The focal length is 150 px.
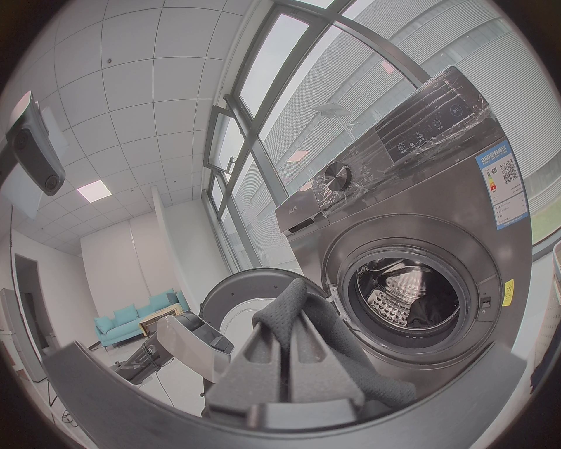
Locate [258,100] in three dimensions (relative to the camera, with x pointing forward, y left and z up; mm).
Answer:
(1484, 266, 1476)

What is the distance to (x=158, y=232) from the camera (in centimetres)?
329.6

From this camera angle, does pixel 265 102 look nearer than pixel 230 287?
No

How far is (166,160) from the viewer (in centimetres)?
226.8

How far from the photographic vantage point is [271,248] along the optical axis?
7.479ft

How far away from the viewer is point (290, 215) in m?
0.46

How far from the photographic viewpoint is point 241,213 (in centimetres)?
279.9

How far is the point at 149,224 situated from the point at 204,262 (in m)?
1.82

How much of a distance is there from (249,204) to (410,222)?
2.36 meters

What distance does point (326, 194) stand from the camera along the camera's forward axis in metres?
0.33

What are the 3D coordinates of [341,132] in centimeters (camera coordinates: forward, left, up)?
(97.9, -45.0, 68.2)

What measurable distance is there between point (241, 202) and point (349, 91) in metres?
2.28

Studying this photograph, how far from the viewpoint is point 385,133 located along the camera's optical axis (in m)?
0.19

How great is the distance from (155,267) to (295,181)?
3.87 m

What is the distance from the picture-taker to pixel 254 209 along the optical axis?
2343 millimetres

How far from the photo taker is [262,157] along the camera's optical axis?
1628mm

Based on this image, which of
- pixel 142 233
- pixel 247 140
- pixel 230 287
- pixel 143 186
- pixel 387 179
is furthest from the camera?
pixel 142 233

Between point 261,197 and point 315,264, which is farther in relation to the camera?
point 261,197

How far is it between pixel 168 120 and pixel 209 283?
3.60 m

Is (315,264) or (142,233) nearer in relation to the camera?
(315,264)

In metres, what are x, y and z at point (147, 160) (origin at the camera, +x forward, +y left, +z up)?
(1.995, 2.325, 1.106)

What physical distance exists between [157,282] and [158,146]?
3043 mm

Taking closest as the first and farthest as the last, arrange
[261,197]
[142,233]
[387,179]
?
1. [387,179]
2. [261,197]
3. [142,233]
